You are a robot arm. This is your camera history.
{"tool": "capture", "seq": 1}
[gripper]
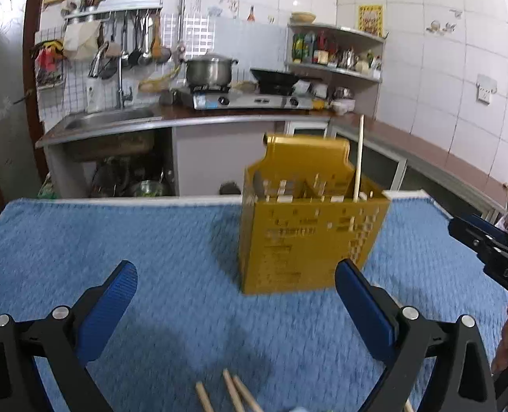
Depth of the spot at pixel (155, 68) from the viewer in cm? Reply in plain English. From the viewpoint of this photo, the spot at pixel (155, 68) is 119.8 centimeters away.
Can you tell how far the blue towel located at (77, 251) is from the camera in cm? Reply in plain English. The range from the camera to the blue towel located at (77, 251) is 28.0 centimeters.
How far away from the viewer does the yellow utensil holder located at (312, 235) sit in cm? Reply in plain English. The z-distance from the camera to the yellow utensil holder located at (312, 235) is 23.4 centimeters.
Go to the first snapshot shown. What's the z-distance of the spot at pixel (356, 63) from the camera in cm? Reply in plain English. As far as I can tell, the spot at pixel (356, 63) is 140.6 centimeters from the camera.
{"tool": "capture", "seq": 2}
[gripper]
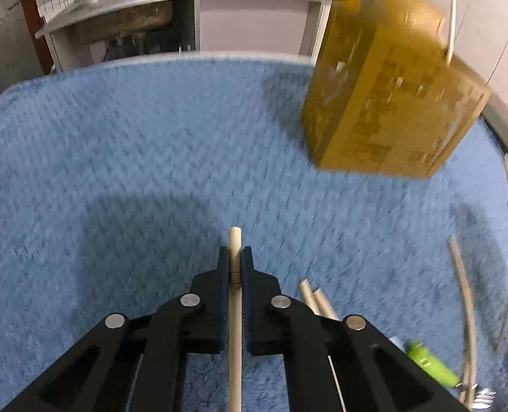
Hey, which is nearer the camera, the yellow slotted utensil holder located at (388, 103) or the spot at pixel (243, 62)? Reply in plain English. Between the yellow slotted utensil holder located at (388, 103) and the spot at pixel (243, 62), the lens is nearest to the yellow slotted utensil holder located at (388, 103).
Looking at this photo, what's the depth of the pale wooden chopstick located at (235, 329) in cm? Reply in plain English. From where the picture was taken, the pale wooden chopstick located at (235, 329) is about 11.0 centimeters away.
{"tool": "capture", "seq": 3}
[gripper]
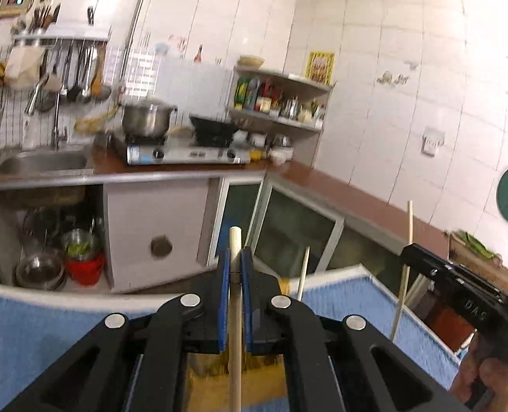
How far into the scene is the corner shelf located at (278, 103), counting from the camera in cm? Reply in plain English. The corner shelf located at (278, 103) appears at a camera distance of 173.3 centimeters.
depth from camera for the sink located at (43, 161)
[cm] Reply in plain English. The distance between the lens and the sink located at (43, 161) is 76.1 centimeters.
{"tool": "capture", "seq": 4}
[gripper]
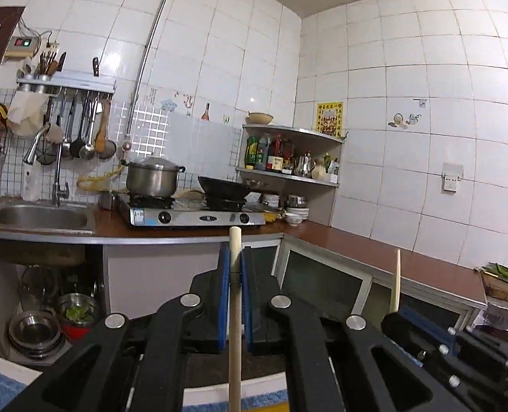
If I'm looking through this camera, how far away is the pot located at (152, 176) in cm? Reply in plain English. The picture puts the pot located at (152, 176) at a depth of 99.2 centimeters.
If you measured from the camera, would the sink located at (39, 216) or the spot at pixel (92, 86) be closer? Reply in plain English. Between the sink located at (39, 216) and the spot at pixel (92, 86), the one more in the foreground is the sink located at (39, 216).
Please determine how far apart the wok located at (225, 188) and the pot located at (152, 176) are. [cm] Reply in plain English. The real-world distance between the wok located at (225, 188) and the pot located at (152, 176) is approximately 39.9 centimeters.
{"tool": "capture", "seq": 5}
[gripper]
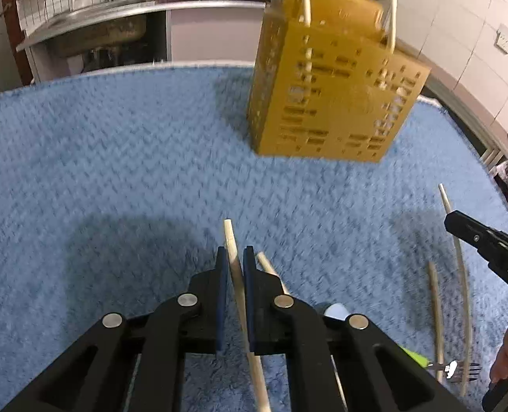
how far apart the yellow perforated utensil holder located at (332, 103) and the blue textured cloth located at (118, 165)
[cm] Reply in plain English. The yellow perforated utensil holder located at (332, 103) and the blue textured cloth located at (118, 165) are 19.8 centimeters apart.
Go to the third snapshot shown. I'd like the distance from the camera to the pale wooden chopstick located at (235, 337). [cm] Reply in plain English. The pale wooden chopstick located at (235, 337) has a depth from the camera of 10.2 centimeters.
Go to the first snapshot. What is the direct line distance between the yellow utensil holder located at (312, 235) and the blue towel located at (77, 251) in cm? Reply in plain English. The distance from the yellow utensil holder located at (312, 235) to the blue towel located at (77, 251) is 31.9 centimeters.
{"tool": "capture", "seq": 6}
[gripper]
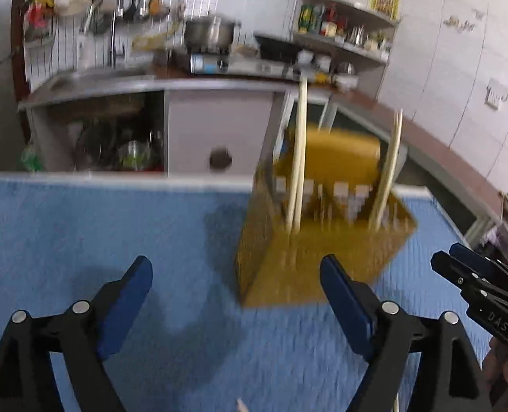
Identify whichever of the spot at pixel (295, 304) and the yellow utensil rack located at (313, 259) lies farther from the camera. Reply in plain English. Of the spot at pixel (295, 304) and the yellow utensil rack located at (313, 259), the one farther from the camera is the spot at pixel (295, 304).
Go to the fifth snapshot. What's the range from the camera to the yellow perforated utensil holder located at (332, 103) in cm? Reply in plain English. Measured from the camera, the yellow perforated utensil holder located at (332, 103) is 18.4 centimeters away.
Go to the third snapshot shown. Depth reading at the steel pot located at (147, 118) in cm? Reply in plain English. As far as I can tell, the steel pot located at (147, 118) is 100.5 centimeters from the camera.
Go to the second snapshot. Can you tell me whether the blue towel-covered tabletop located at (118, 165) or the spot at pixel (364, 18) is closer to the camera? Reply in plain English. Between the blue towel-covered tabletop located at (118, 165) and the spot at pixel (364, 18), the one that comes first in depth is the spot at pixel (364, 18).
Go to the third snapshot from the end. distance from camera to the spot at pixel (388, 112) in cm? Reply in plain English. The estimated depth of the spot at pixel (388, 112) from the camera is 139.5 centimeters.
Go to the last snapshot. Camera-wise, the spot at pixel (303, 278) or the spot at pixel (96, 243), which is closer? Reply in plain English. Measured from the camera, the closer of the spot at pixel (303, 278) and the spot at pixel (96, 243) is the spot at pixel (303, 278).
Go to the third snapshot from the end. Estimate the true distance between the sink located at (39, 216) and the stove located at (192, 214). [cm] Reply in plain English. The distance of the sink located at (39, 216) from the stove located at (192, 214) is about 69.9 centimeters.
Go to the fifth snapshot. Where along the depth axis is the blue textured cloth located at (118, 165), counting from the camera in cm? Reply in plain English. The scene depth at the blue textured cloth located at (118, 165) is 19.2 centimeters.
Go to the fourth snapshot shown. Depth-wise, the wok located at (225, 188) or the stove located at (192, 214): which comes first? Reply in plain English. Of the wok located at (225, 188) and the stove located at (192, 214), the one in front from the camera's view is the stove.
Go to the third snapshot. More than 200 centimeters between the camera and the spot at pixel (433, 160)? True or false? false
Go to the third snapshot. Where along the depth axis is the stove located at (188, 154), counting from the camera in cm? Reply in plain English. As far as I can tell, the stove located at (188, 154) is 111.7 centimeters from the camera.
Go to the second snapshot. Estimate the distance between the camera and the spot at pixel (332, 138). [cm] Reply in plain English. The spot at pixel (332, 138) has a depth from the camera of 17.3 centimeters.
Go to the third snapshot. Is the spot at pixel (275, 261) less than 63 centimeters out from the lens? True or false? false
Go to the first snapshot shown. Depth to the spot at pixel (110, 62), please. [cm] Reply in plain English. Seen from the camera, the spot at pixel (110, 62) lies at a depth of 102.7 centimeters.
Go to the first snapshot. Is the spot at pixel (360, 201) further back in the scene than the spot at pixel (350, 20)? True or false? false
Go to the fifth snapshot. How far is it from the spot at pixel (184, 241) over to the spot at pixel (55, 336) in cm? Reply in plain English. The 3D distance between the spot at pixel (184, 241) and the spot at pixel (55, 336) comes to 12.4 centimeters.
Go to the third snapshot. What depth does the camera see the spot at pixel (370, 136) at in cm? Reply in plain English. The depth of the spot at pixel (370, 136) is 148.8 centimeters.
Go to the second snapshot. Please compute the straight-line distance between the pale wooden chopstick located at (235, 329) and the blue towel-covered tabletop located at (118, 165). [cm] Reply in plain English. The 3D distance between the pale wooden chopstick located at (235, 329) and the blue towel-covered tabletop located at (118, 165) comes to 16.0 centimeters.
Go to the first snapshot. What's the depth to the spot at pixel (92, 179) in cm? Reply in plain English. The z-distance from the camera to the spot at pixel (92, 179) is 136.5 centimeters.
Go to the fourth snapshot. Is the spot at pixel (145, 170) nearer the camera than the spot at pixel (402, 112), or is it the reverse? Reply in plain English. Between the spot at pixel (145, 170) and the spot at pixel (402, 112), the one that comes first in depth is the spot at pixel (145, 170).
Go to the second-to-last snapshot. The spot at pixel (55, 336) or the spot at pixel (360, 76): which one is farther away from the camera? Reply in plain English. Of the spot at pixel (55, 336) and the spot at pixel (360, 76), the one farther from the camera is the spot at pixel (360, 76).
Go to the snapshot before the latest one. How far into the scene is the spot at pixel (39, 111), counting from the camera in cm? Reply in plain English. The depth of the spot at pixel (39, 111) is 21.6 centimeters.
